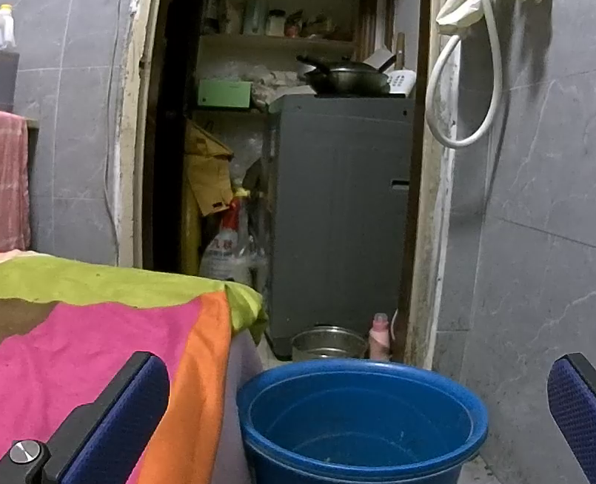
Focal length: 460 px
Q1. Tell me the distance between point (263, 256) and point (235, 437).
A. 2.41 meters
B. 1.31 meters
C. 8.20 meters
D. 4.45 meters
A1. B.

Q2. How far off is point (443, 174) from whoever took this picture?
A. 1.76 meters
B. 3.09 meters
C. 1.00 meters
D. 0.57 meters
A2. C.

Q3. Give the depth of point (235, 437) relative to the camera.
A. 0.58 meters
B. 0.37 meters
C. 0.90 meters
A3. B.

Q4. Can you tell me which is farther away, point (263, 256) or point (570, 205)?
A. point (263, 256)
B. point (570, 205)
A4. A.

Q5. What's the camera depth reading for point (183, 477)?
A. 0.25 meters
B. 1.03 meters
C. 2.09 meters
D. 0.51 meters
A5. A.

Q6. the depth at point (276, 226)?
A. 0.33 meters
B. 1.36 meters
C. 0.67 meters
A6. B.

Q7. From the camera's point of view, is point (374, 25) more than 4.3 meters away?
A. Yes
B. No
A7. B.

